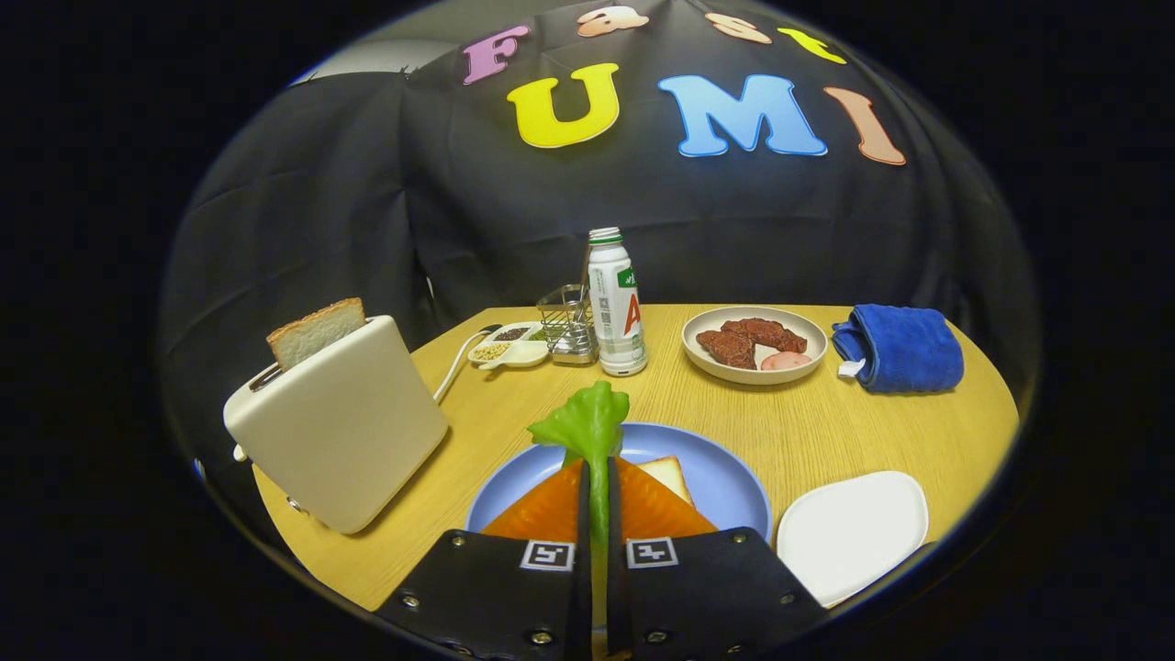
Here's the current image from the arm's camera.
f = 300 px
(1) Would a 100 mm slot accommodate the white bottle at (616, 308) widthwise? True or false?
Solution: true
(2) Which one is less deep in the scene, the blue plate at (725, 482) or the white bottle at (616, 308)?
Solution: blue plate
